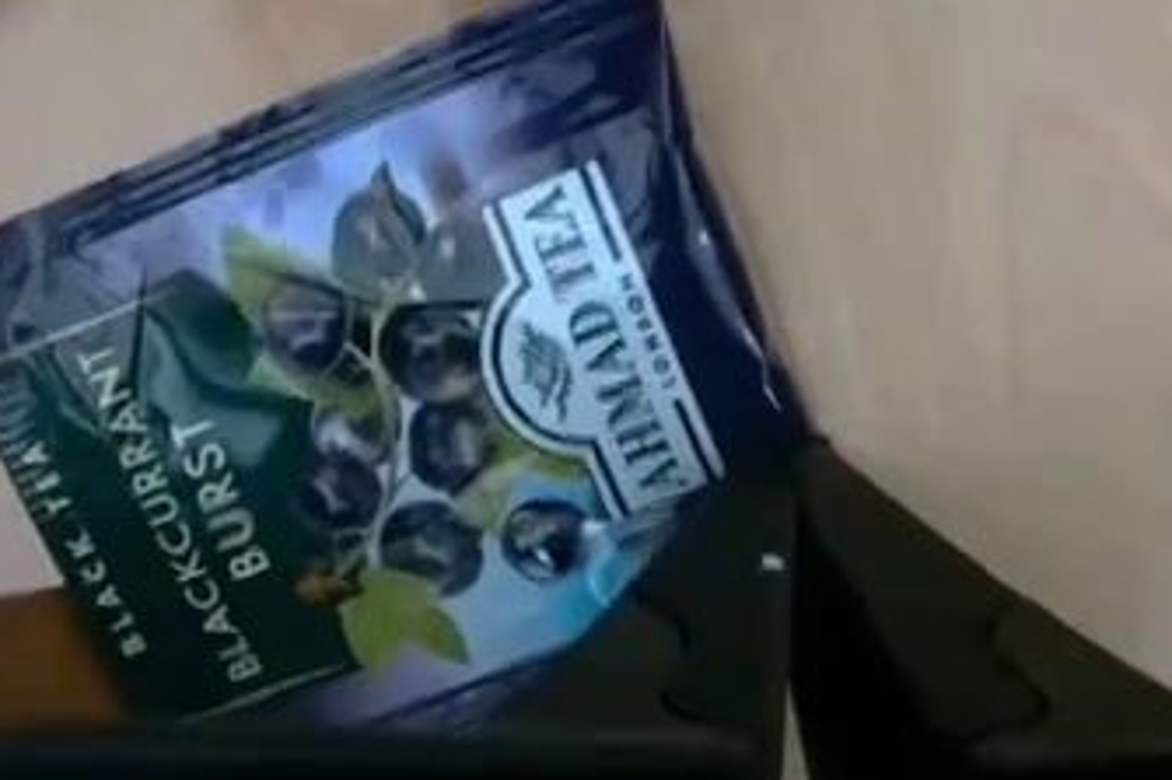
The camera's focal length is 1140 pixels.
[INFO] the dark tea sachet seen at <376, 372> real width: 6.9 cm
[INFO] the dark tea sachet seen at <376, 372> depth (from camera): 10.1 cm
